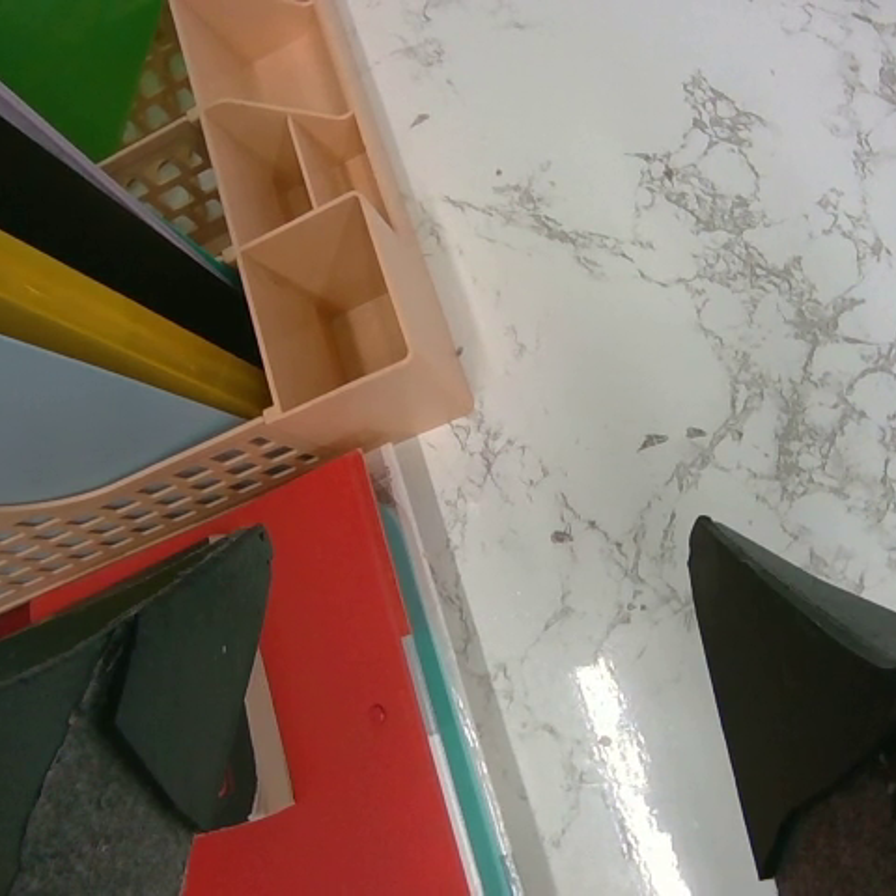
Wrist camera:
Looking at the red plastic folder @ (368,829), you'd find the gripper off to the right in this shot.
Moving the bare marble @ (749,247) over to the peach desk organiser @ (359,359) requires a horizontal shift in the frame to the left.
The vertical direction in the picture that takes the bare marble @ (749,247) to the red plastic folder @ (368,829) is down.
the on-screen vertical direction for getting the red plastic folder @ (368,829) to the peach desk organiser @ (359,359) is up
